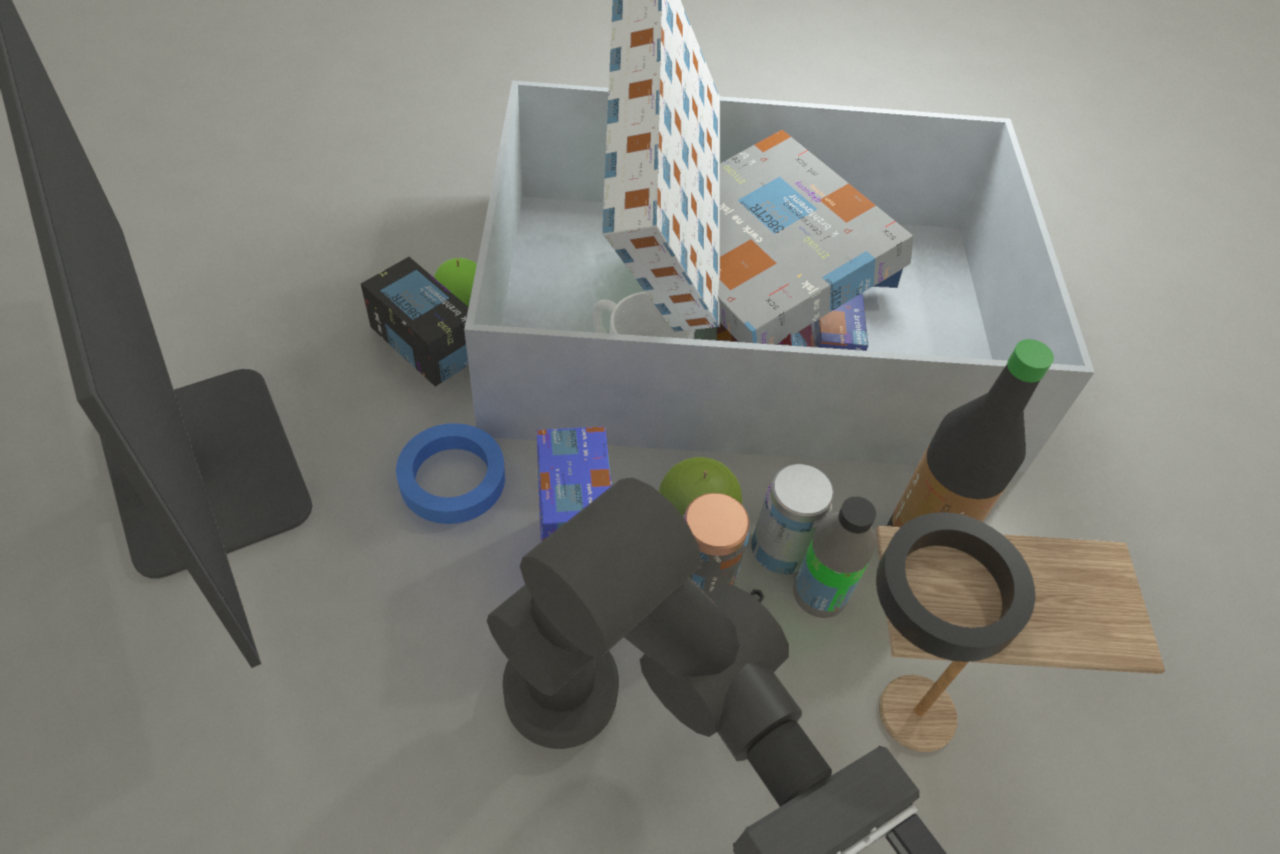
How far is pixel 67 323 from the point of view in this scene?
51.9cm

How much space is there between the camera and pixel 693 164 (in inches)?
37.34

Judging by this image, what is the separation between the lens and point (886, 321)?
46.01 inches

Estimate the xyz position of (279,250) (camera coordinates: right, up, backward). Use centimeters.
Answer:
(-44.4, 21.7, -117.7)

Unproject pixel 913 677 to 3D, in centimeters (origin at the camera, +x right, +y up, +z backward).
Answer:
(25.4, -23.3, -88.8)

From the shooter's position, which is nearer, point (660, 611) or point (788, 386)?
point (660, 611)

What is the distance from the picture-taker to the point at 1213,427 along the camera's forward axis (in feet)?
3.627

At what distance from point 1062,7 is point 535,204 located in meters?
1.051

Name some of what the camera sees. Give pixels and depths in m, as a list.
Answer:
- monitor [137,374]: 0.696 m
- bottle [836,559]: 0.842 m

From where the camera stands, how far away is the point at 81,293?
0.581 metres

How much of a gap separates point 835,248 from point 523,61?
688 mm

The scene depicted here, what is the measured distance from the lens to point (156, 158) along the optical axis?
1.263 m

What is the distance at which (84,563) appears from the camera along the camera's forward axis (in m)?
0.910

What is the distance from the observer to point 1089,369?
0.915 m

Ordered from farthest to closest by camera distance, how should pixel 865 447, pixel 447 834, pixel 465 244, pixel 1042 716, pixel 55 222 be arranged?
pixel 465 244
pixel 865 447
pixel 1042 716
pixel 447 834
pixel 55 222

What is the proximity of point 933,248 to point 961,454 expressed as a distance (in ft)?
1.717

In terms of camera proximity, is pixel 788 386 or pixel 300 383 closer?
pixel 788 386

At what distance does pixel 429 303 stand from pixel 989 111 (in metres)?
0.932
